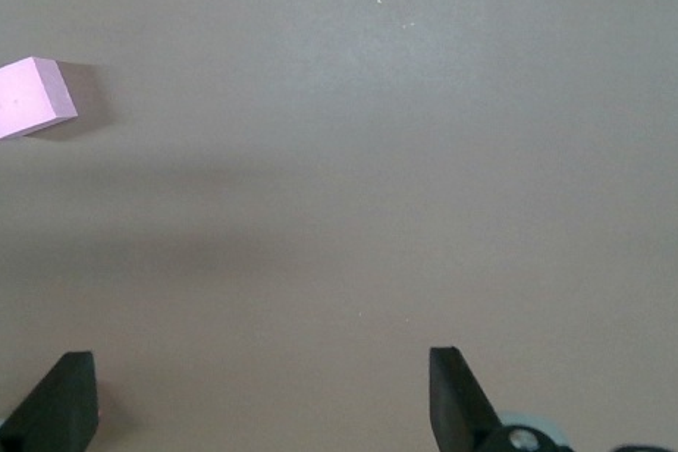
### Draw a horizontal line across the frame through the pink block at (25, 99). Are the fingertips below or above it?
below

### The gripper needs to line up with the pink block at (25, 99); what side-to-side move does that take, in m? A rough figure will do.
0.24 m left

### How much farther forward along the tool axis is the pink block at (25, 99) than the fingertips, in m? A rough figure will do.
0.36 m

